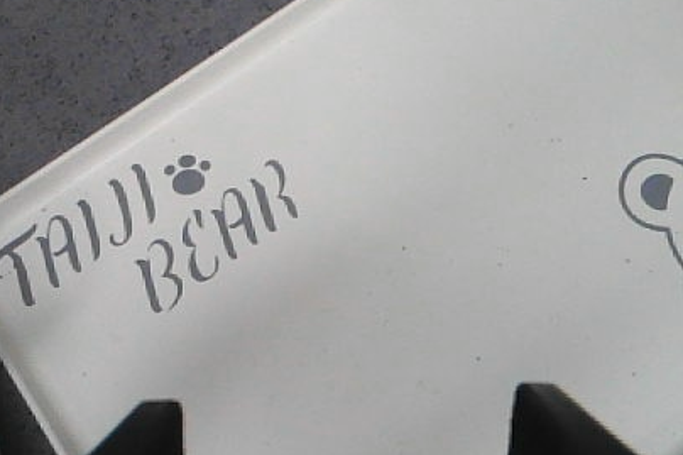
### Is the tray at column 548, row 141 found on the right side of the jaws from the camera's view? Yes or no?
Yes

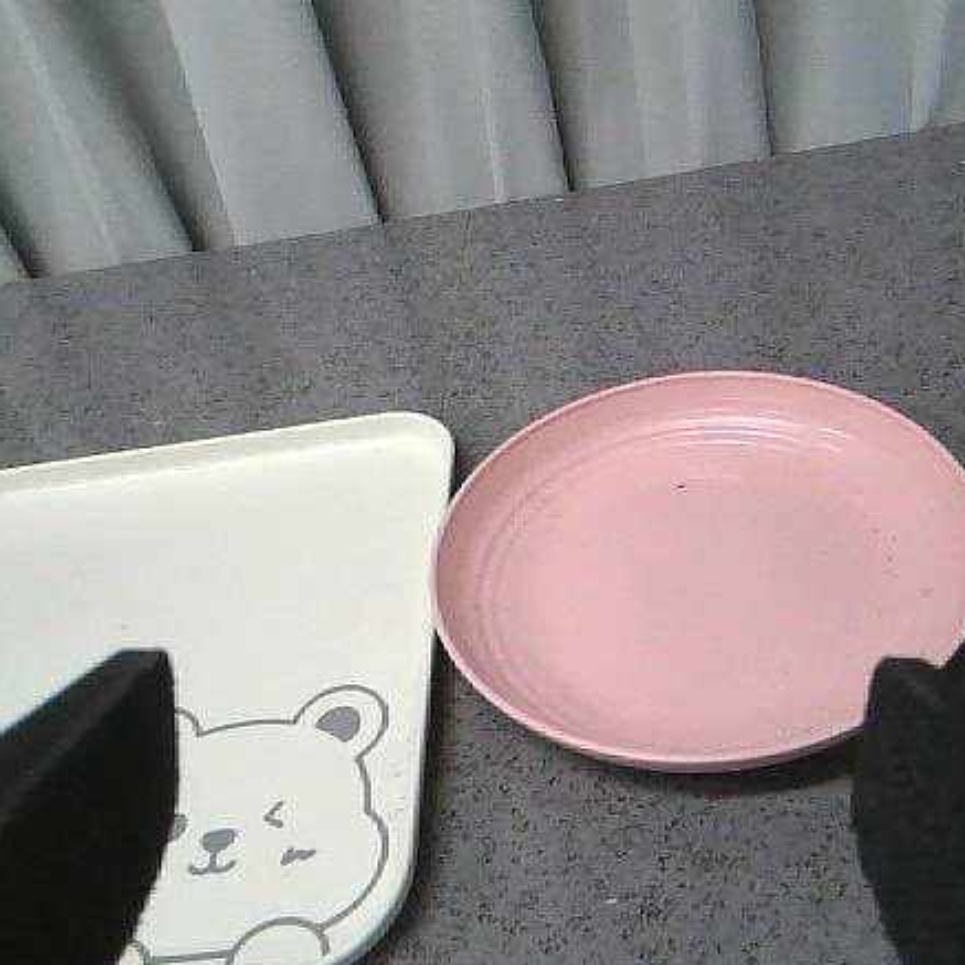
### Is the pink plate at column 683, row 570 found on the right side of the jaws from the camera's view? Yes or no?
Yes

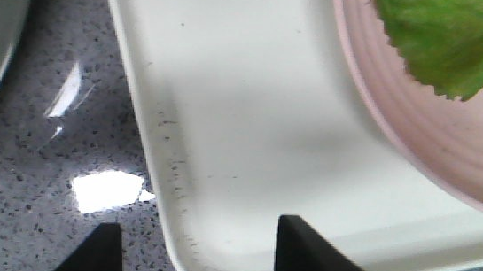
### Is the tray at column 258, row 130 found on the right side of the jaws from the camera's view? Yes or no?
Yes

